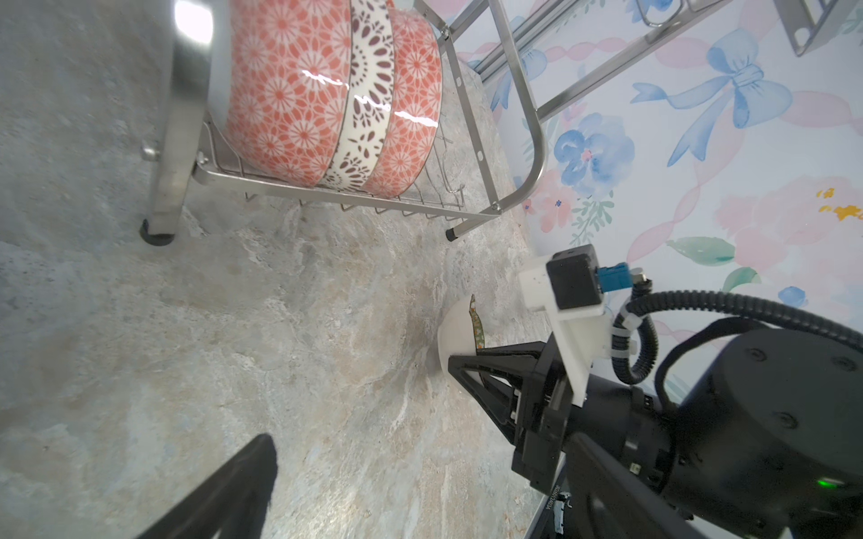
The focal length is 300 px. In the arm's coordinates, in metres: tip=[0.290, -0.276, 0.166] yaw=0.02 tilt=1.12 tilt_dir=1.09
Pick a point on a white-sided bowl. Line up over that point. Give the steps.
White-sided bowl: at (455, 327)
Where the gripper would land: (252, 442)
Gap right in the picture ≈ 0.145 m
Gap up in the picture ≈ 0.089 m
Picture right, in the arm's axes = (cos(yaw), sin(yaw)) = (cos(0.02), sin(0.02)) = (1.000, 0.020)
Picture up, in the arm's axes = (-sin(yaw), cos(yaw)) = (-0.020, 1.000)
Move = gap right × picture right + gap up × picture up = 0.145 × (1.000, 0.020) + 0.089 × (-0.020, 1.000) = (0.143, 0.092) m
New position = tip + move = (0.290, -0.276) + (0.143, 0.092) = (0.433, -0.184) m
Distance to move = √(0.143² + 0.092²) = 0.170 m
Already lined up (within 0.02 m)? 0.170 ≥ 0.02, so no
